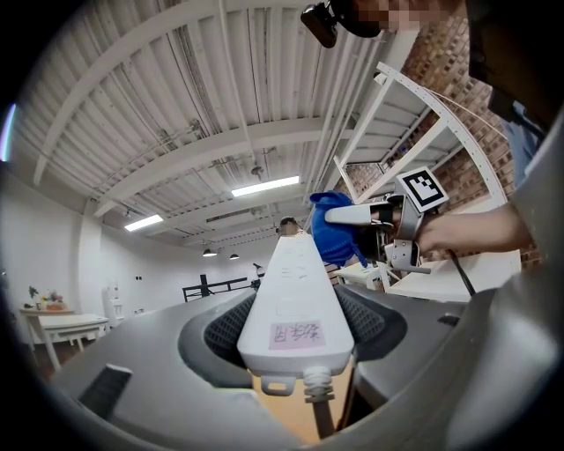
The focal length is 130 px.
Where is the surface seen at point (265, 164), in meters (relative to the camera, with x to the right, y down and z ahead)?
(-0.434, -1.145, 2.410)

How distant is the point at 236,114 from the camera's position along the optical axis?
1.381 meters

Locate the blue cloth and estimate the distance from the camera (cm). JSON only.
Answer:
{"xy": [333, 230], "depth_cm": 20.6}

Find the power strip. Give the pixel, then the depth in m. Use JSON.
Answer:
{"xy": [295, 299], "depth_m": 0.090}

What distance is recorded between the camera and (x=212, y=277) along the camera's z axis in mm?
4198

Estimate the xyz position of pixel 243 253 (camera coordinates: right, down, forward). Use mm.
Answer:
(-1562, 1032, 4473)

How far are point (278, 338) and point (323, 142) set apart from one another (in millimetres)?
2403

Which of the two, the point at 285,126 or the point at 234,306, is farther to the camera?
the point at 285,126

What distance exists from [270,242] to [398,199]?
4.598 m

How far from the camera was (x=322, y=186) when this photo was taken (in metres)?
3.188

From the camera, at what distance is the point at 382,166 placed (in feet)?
4.256

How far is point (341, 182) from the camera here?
2.603 m

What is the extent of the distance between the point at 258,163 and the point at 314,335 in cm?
262.8

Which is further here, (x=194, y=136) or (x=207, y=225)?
(x=207, y=225)

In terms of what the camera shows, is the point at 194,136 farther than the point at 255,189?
No

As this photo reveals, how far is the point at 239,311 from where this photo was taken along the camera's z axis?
7.5 centimetres

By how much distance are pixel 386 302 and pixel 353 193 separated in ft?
4.628

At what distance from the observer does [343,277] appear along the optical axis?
176.1cm

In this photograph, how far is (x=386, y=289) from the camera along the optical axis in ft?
3.171
